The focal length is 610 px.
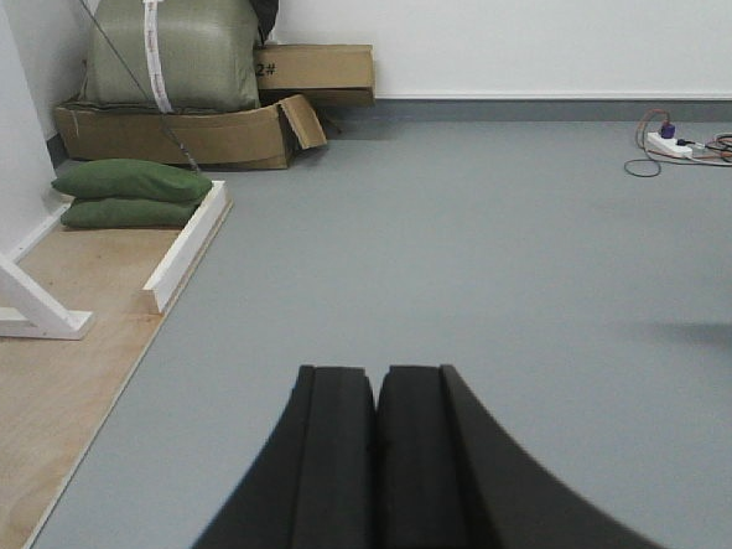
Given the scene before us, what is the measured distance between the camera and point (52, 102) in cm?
247.1

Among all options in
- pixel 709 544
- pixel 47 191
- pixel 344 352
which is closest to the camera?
pixel 709 544

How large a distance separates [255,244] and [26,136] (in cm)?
78.8

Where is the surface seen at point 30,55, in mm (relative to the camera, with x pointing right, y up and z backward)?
(-1265, 830, -2324)

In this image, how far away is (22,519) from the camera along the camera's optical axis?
1139 mm

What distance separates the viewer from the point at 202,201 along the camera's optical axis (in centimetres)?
201.6

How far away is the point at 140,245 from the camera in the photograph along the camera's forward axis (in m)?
1.94

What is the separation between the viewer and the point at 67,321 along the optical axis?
1.54 metres

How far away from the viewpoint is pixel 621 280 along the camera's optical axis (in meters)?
1.73

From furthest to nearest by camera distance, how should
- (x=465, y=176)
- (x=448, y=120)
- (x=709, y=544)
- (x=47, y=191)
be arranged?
(x=448, y=120)
(x=465, y=176)
(x=47, y=191)
(x=709, y=544)

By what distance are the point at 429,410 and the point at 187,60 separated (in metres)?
2.33

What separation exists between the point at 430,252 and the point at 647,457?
862 millimetres

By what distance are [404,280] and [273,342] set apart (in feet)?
1.40

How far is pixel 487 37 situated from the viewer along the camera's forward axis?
8.605 feet

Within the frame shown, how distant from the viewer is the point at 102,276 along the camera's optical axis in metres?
1.79

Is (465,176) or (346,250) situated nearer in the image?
(346,250)

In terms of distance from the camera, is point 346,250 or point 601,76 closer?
point 346,250

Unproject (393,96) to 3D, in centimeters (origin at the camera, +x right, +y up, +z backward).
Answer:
(12.7, 82.8, -281.6)

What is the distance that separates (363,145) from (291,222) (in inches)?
28.46

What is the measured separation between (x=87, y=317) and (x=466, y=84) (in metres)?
1.92

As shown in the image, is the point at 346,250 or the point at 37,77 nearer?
the point at 346,250

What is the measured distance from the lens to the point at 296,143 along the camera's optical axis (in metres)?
2.56

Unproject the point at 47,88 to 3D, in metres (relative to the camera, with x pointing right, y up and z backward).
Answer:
(-1.258, 0.737, -2.442)
